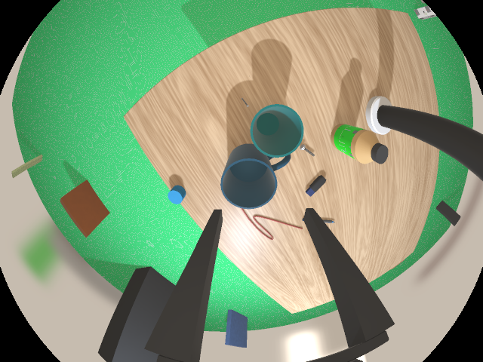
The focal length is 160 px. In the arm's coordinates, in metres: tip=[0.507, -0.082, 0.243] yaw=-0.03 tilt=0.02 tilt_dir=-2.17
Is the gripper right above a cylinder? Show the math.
Cylinder: pixel (176, 194)
Where the gripper would land: (254, 149)
Error right in the image ≈ -0.167 m
Error up in the image ≈ -0.091 m
Image right, in the arm's axes = (cos(yaw), sin(yaw)) = (cos(-0.03), sin(-0.03)) = (1.000, -0.030)
Image up, in the arm's axes = (-sin(yaw), cos(yaw)) = (0.030, 1.000)
Move = error right × image right + error up × image up = -0.167 × (1.000, -0.030) + (-0.091) × (0.030, 1.000) = (-0.170, -0.086) m
Target = tip + move = (0.507, -0.082) + (-0.170, -0.086) = (0.337, -0.168) m
Length of the move = √((-0.170)² + (-0.086)²) = 0.191 m
Lined up (within 0.02 m)? 0.191 ≥ 0.02, so no
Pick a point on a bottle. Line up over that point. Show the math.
Bottle: pixel (358, 144)
Where the gripper would land: (254, 149)
Error right in the image ≈ 0.164 m
Error up in the image ≈ 0.040 m
Image right, in the arm's axes = (cos(yaw), sin(yaw)) = (cos(-0.03), sin(-0.03)) = (1.000, -0.030)
Image up, in the arm's axes = (-sin(yaw), cos(yaw)) = (0.030, 1.000)
Move = error right × image right + error up × image up = 0.164 × (1.000, -0.030) + 0.040 × (0.030, 1.000) = (0.165, 0.035) m
Target = tip + move = (0.507, -0.082) + (0.165, 0.035) = (0.672, -0.047) m
Length of the move = √(0.165² + 0.035²) = 0.169 m
Lined up before moving (within 0.02 m)? 0.169 ≥ 0.02, so no
